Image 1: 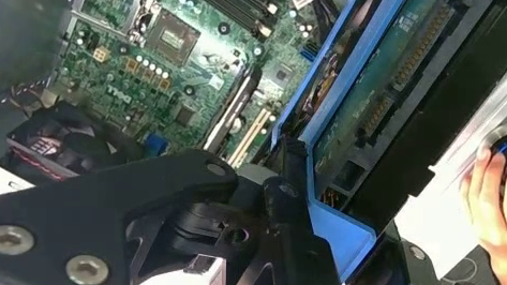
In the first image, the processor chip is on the left.
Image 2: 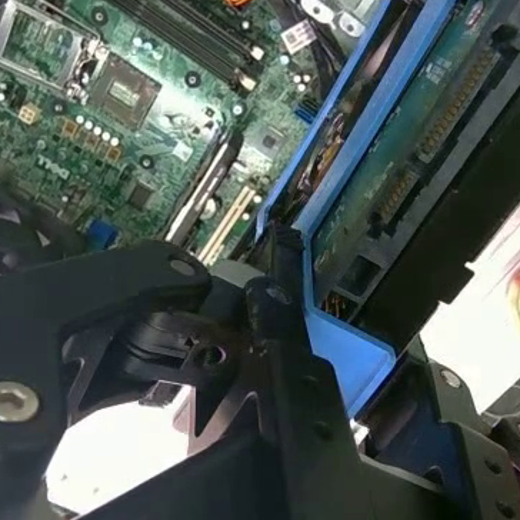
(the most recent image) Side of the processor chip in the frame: left.
